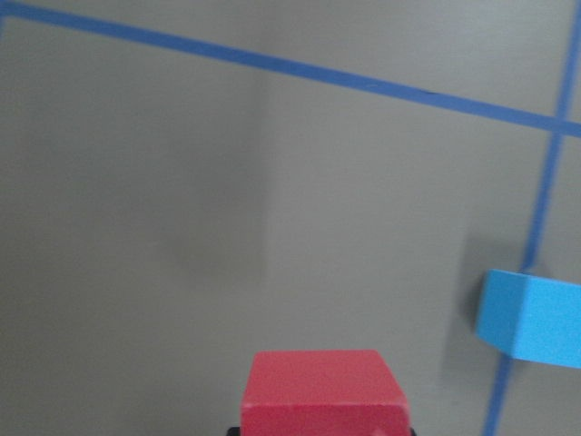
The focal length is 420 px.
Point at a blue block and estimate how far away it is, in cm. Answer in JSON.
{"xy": [529, 313], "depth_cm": 24.8}
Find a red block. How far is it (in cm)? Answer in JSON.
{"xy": [333, 392], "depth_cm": 13.1}
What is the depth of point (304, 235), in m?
0.293
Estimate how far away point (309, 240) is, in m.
0.293
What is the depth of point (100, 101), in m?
0.288
